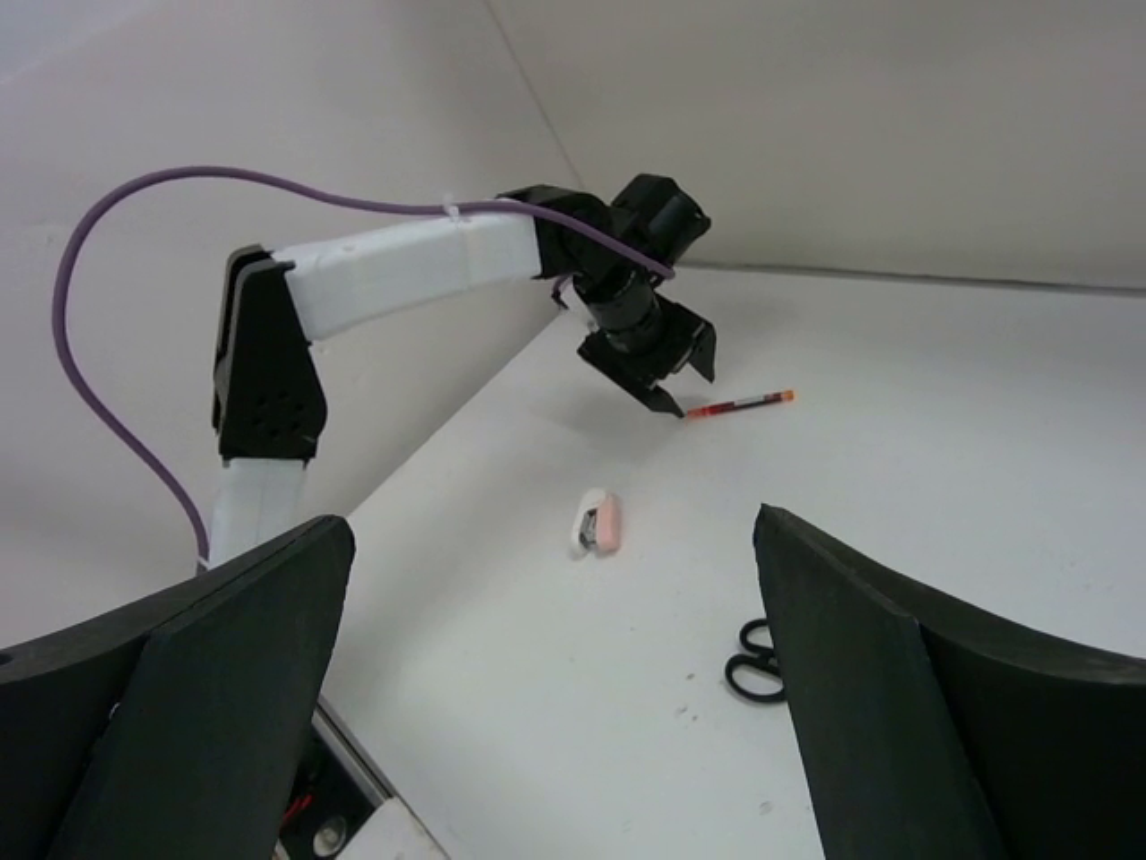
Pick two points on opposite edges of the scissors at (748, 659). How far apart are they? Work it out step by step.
Real span ≈ 5.4 cm
Opposite edges: (741, 630), (759, 701)
Span in the image = √((759 - 741)² + (701 - 630)²) = 73 px
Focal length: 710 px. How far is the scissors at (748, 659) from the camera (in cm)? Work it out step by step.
Depth = focal length · real span / span in the image = 710 · 5.4 / 73 = 52.5 cm
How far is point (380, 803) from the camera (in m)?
0.568
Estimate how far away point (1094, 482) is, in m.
0.503
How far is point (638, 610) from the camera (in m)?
0.597
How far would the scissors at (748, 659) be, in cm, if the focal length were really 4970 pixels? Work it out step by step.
Depth = focal length · real span / span in the image = 4970 · 5.4 / 73 = 367.6 cm
